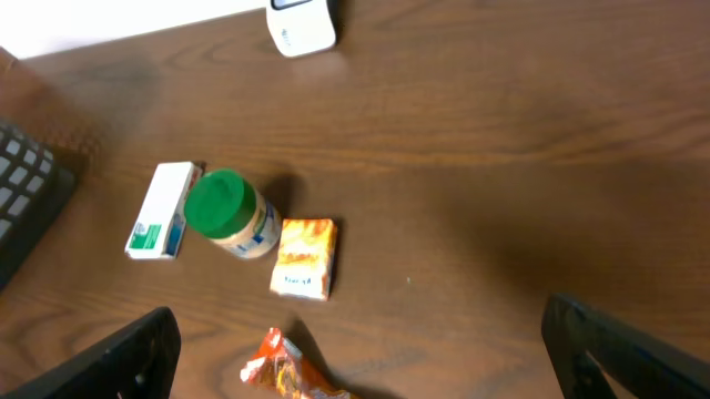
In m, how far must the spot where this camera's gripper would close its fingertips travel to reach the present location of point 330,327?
0.253

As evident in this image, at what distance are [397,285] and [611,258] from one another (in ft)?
0.573

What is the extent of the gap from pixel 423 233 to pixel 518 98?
181 millimetres

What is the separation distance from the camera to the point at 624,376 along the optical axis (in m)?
0.069

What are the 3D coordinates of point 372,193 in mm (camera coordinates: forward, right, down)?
(381, 22, -5)

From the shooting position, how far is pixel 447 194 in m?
0.353

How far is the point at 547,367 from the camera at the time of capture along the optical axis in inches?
10.50

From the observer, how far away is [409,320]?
12.32 inches

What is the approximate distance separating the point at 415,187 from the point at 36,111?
2.509 ft

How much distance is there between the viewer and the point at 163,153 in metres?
0.515

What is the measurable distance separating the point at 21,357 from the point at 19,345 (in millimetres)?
18

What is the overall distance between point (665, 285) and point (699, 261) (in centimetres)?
3.1

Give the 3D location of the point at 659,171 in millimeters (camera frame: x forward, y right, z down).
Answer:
(304, 263, -23)

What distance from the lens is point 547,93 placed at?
0.371m

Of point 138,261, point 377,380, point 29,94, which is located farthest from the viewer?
point 29,94

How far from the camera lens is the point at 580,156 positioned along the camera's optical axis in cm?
33.1

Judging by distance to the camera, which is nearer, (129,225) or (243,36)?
(129,225)

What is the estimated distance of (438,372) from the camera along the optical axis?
28.7 centimetres

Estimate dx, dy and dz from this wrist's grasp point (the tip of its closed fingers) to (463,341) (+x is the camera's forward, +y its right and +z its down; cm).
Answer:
(19.7, 9.1, 8.3)

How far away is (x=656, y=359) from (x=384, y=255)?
0.286m

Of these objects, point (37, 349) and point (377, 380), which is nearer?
point (377, 380)

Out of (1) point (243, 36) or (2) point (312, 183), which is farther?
(1) point (243, 36)

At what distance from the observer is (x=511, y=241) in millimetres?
315

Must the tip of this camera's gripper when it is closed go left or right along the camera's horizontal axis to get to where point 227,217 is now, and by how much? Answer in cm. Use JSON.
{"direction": "left", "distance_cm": 11.1}

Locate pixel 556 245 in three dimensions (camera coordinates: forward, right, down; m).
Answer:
(0.302, 0.173, 0.040)

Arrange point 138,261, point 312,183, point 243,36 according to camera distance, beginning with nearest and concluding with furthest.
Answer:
point 312,183 → point 138,261 → point 243,36

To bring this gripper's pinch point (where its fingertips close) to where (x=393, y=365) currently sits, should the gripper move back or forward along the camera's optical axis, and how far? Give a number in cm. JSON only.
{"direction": "forward", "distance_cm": 20.6}
